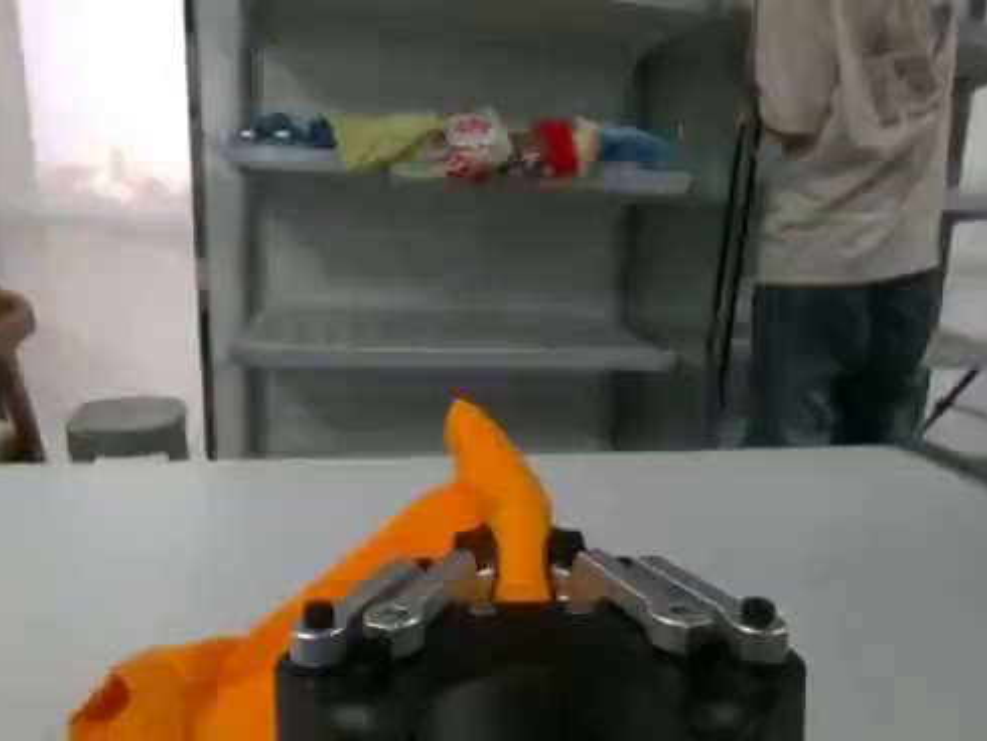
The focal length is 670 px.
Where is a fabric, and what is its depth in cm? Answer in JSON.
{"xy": [840, 335], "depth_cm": 122.9}
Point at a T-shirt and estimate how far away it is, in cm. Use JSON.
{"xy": [853, 57], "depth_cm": 107.3}
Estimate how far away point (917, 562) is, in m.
0.477
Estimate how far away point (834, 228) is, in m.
1.178
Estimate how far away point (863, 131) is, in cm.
111.1
